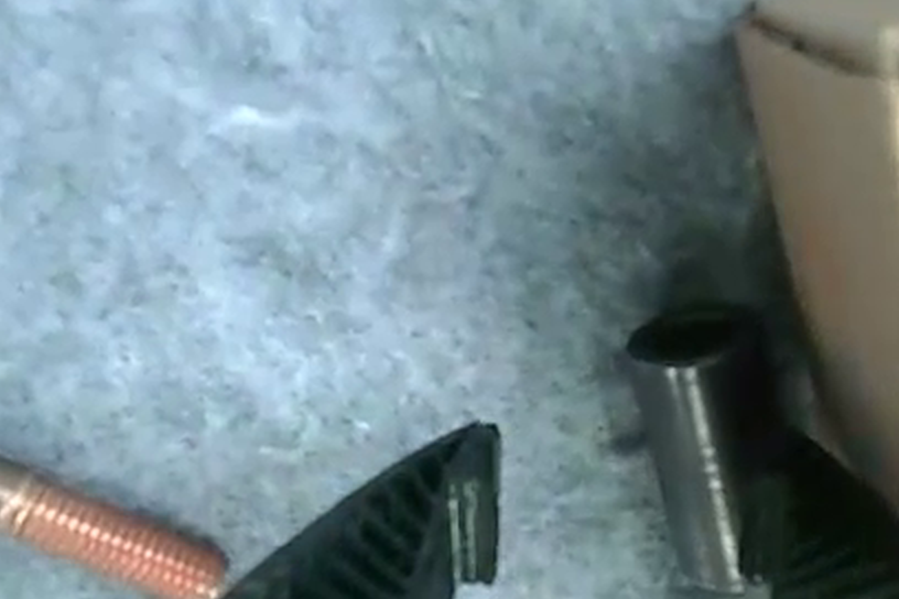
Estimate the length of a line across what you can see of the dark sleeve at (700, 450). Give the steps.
True span ≈ 1.6 cm
Endpoints: (655, 462), (785, 429)
Span in pixels = sqrt((785 - 655)^2 + (462 - 429)^2) = 134 px
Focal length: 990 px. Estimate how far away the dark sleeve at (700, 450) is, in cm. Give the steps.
Distance from the camera = focal length * true span / span in pixels = 990 * 1.6 / 134 = 11.8 cm
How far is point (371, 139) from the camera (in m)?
0.110
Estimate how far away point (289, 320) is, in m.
0.118
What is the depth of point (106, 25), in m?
0.105
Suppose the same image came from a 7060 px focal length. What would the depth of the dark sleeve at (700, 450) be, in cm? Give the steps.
Distance from the camera = focal length * true span / span in pixels = 7060 * 1.6 / 134 = 84.3 cm
